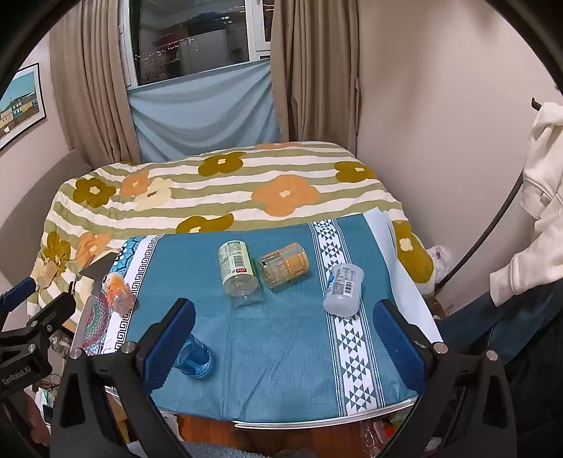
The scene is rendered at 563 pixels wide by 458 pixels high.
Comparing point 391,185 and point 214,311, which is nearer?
point 214,311

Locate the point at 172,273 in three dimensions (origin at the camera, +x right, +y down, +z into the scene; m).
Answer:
(-0.241, 0.073, 0.429)

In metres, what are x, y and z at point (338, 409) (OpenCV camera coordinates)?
(0.083, 0.247, 0.238)

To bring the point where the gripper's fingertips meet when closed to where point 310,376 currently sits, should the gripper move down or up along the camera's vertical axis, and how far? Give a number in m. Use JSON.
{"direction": "down", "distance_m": 0.170}

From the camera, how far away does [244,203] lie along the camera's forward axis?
2.934 ft

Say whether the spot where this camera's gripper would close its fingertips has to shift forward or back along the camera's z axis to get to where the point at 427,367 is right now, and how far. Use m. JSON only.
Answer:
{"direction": "back", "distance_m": 0.075}

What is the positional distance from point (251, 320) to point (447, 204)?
2.686 ft

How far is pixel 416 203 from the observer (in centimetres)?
87.3

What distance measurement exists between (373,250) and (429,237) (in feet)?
1.92

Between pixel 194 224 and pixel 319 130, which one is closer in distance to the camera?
pixel 194 224

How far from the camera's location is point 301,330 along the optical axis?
337 mm

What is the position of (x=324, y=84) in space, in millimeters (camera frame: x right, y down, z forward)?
(286, -1035, 1142)

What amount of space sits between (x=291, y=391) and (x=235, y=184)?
90.7 cm

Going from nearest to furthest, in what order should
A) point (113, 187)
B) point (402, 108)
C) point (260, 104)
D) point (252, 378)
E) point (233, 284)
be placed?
point (252, 378) → point (233, 284) → point (402, 108) → point (113, 187) → point (260, 104)

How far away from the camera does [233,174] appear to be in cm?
104.3

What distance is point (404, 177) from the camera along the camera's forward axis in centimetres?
92.5

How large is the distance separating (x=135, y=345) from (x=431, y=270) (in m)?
0.75

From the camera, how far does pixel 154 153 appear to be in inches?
55.86

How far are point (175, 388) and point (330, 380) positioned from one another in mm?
249

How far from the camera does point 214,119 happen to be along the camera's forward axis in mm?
1353

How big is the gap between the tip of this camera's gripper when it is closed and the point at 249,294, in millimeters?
259

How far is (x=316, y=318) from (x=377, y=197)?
63.4 cm

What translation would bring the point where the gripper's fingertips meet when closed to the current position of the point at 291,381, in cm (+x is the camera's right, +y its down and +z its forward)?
(1.3, 17.6, 14.9)

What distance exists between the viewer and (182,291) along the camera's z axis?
398 millimetres

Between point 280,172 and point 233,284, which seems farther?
point 280,172

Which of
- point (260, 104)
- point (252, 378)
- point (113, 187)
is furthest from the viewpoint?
point (260, 104)

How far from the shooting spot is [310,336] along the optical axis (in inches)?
12.98
